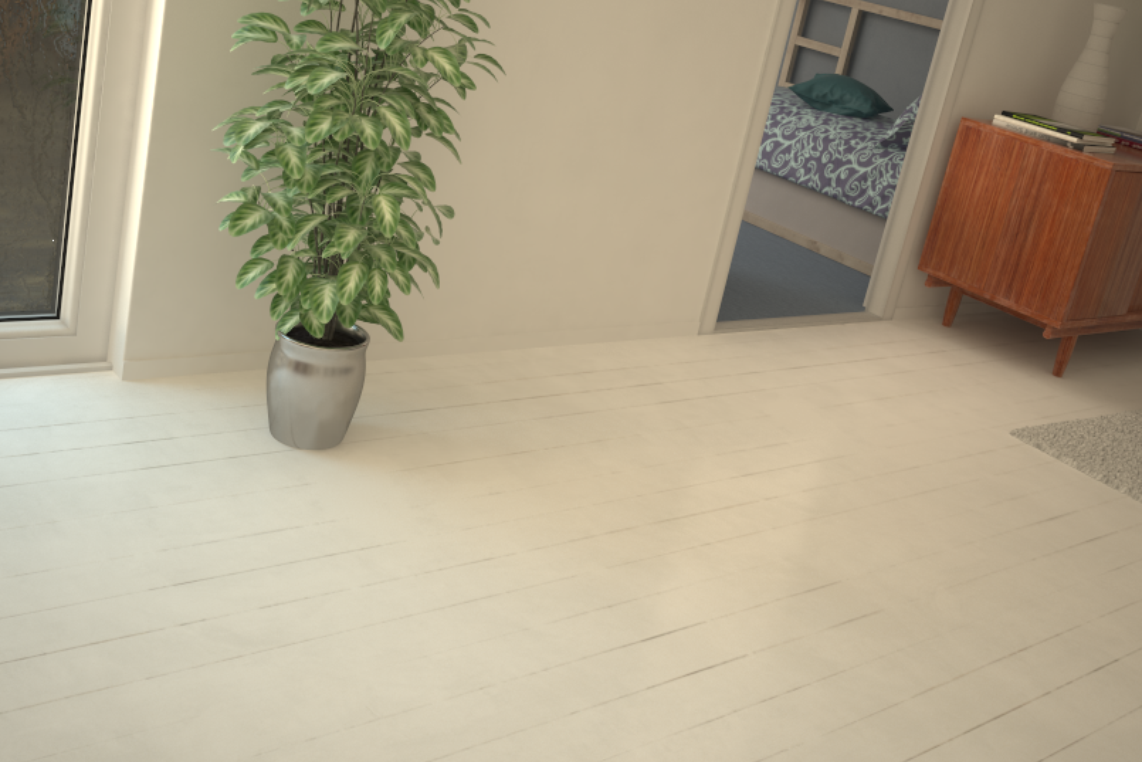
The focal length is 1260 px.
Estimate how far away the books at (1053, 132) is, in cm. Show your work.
Opposite edges: (992, 119), (1112, 146)
Physical size ≈ 39.5 cm
Size in pixels = √((1112 − 992)² + (146 − 119)²) = 123 px
Depth = focal length × physical size ÷ size in pixels = 1260 × 39.5 ÷ 123 = 404.6 cm
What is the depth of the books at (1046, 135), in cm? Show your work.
Opposite edges: (992, 122), (1113, 149)
Physical size ≈ 40.1 cm
Size in pixels = √((1113 − 992)² + (149 − 122)²) = 124 px
Depth = focal length × physical size ÷ size in pixels = 1260 × 40.1 ÷ 124 = 407.5 cm
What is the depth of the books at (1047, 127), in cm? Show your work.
Opposite edges: (999, 113), (1113, 145)
Physical size ≈ 37.8 cm
Size in pixels = √((1113 − 999)² + (145 − 113)²) = 118 px
Depth = focal length × physical size ÷ size in pixels = 1260 × 37.8 ÷ 118 = 403.6 cm
